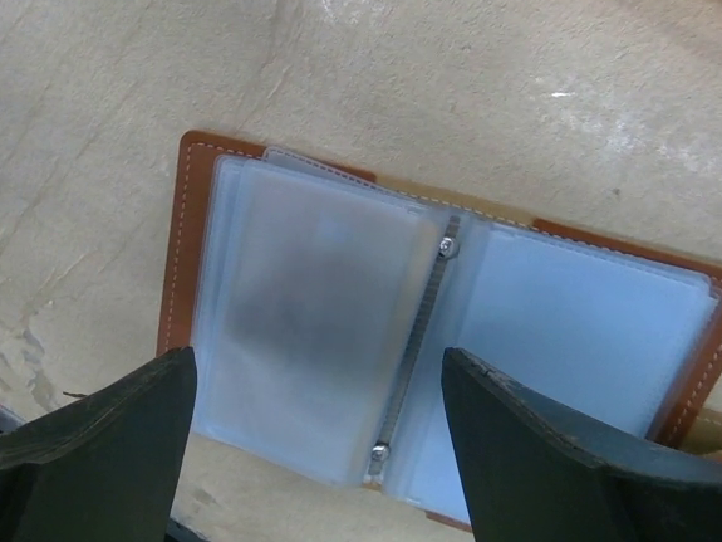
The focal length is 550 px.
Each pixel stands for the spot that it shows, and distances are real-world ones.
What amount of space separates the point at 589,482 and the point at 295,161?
110 mm

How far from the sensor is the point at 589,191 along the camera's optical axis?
14.8cm

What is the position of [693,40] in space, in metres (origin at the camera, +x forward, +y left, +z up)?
(0.134, -0.079, 0.055)

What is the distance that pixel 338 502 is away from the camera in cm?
19.3

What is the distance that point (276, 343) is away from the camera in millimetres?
165

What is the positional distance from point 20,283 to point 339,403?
4.85 inches

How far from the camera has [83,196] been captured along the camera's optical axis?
6.81 inches

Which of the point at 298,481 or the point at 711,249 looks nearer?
the point at 711,249

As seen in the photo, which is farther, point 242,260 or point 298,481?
point 298,481

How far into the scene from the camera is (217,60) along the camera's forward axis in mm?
152

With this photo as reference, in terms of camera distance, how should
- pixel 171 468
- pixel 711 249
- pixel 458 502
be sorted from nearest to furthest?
pixel 171 468
pixel 711 249
pixel 458 502

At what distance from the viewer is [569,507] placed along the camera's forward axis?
0.243ft

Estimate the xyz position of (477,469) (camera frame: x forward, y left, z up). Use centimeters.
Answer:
(11.7, -2.4, -4.2)

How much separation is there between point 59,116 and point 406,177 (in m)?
0.111

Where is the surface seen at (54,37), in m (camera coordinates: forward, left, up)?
(0.158, 0.093, 0.071)

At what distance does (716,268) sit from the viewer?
14.7 centimetres

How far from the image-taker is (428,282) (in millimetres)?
151

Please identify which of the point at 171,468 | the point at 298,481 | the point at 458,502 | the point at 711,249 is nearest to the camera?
the point at 171,468

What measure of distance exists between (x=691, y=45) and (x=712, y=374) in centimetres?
8.3

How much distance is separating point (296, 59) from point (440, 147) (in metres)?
0.046

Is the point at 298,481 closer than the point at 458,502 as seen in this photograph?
No

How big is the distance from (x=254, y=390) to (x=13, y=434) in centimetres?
9.2

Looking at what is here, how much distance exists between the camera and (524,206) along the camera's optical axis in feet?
0.497
